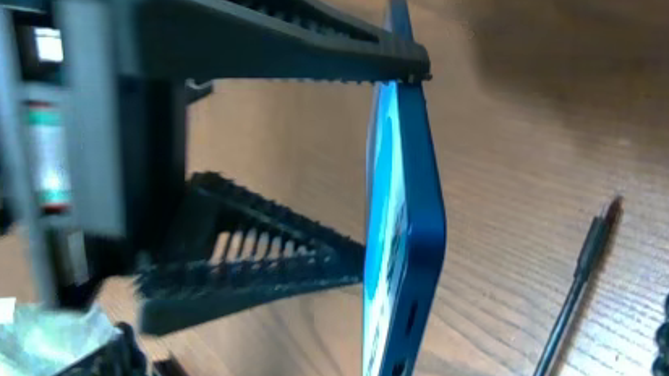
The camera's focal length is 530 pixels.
Which lies at a shorter distance from the camera: point (153,221) or point (89,119)? -> point (89,119)
quick check: point (190,284) or point (357,102) closer to cam? -> point (190,284)
At what distance from the camera does point (331,41) appear (m)? -> roughly 0.131 metres
How far from the camera would you say point (221,282) is (m)? -> roughly 0.176 metres
